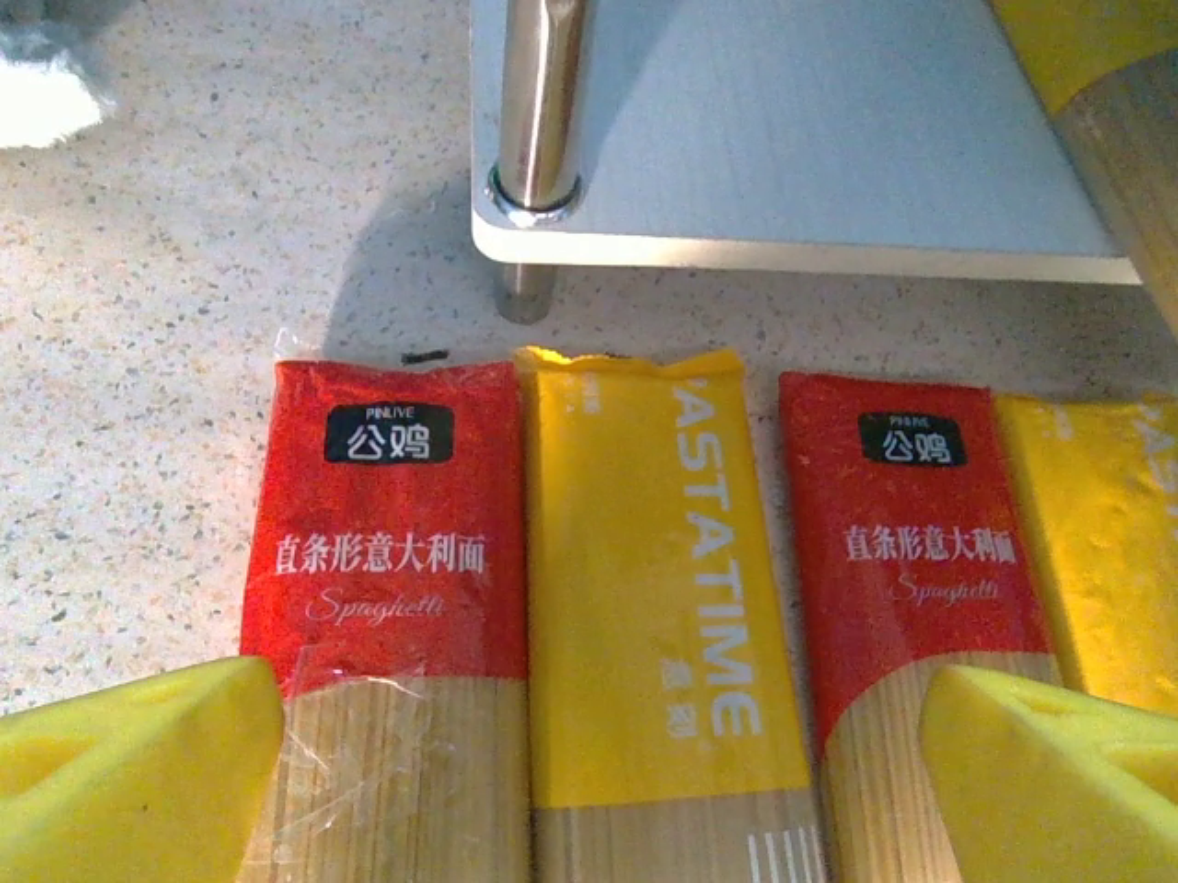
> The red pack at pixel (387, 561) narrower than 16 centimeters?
Yes.
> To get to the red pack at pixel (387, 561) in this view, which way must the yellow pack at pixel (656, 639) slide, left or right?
Left.
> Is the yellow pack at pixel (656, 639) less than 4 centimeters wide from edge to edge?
No.
